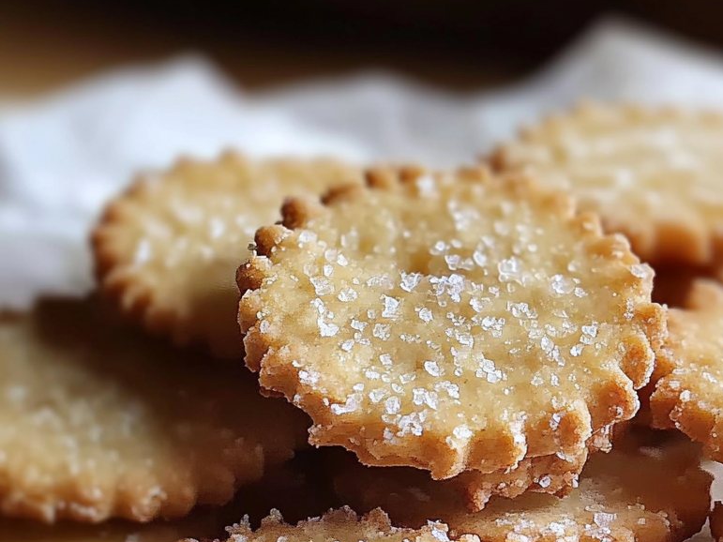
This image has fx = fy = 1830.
[request] Along the viewing direction, how far away is the crimped edge cookie at x=496, y=437?
1: 122 mm 2: 250 mm 3: 59 mm 4: 514 mm
[reply] 2
[request] How much distance separates the camera from the cookie at x=450, y=322?
1: 262 mm 2: 390 mm
[reply] 1
[request] depth of the point at x=346, y=247
1: 138 mm 2: 272 mm
[reply] 2
[request] What's the depth of the point at x=83, y=534 in this frame?
1: 277 mm 2: 65 mm 3: 31 mm 4: 134 mm
[reply] 1
[request] Camera-to-point at x=413, y=276 range?
1: 268 mm 2: 454 mm
[reply] 1
